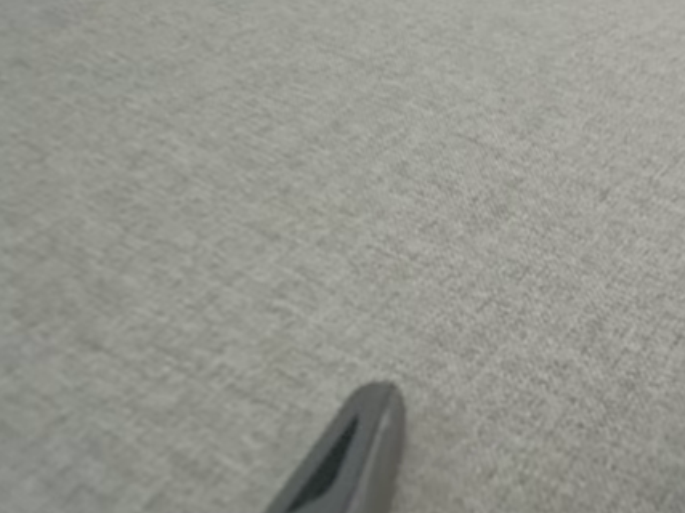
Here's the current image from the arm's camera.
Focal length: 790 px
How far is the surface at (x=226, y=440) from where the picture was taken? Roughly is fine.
About 11 cm
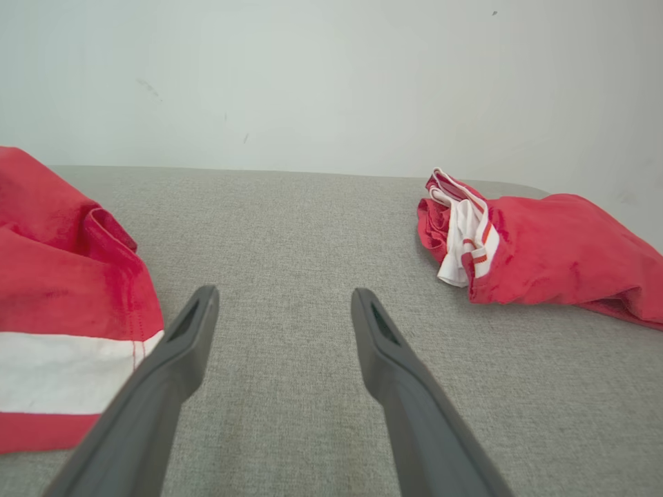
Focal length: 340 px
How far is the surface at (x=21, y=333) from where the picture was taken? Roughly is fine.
About 14 cm
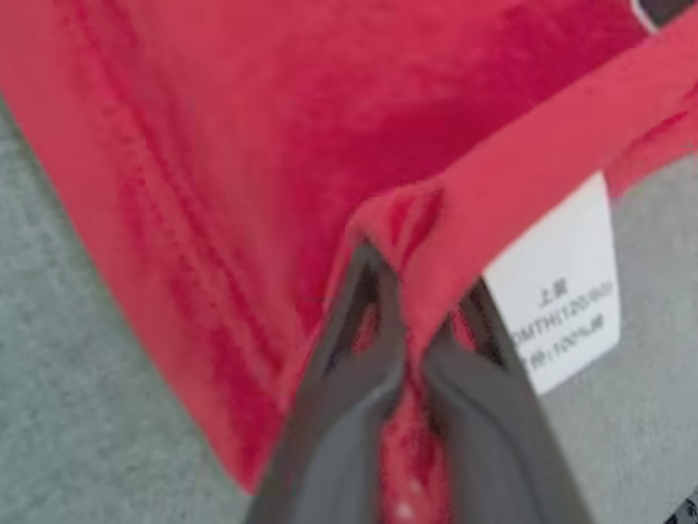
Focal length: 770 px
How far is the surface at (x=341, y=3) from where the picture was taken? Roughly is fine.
About 13 cm
